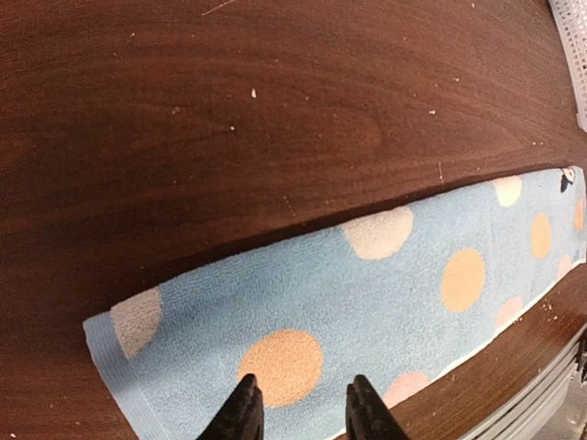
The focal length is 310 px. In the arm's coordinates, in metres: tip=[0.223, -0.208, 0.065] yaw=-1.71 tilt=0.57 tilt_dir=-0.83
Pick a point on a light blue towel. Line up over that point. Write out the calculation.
Light blue towel: at (390, 297)
Going straight down, the gripper lands at: (263, 340)
Offset right in the image ≈ 0.074 m
Offset up in the image ≈ 0.014 m
Image right, in the arm's axes = (cos(yaw), sin(yaw)) = (cos(-1.71), sin(-1.71)) = (-0.139, -0.990)
Image up, in the arm's axes = (-sin(yaw), cos(yaw)) = (0.990, -0.139)
Move = offset right * image right + offset up * image up = 0.074 * (-0.139, -0.990) + 0.014 * (0.990, -0.139) = (0.004, -0.075) m
Target = tip + move = (0.223, -0.208) + (0.004, -0.075) = (0.227, -0.283) m
Distance to move = sqrt(0.004^2 + (-0.075)^2) = 0.075 m
Lined up to begin with (within 0.02 m)? 0.075 >= 0.02, so no
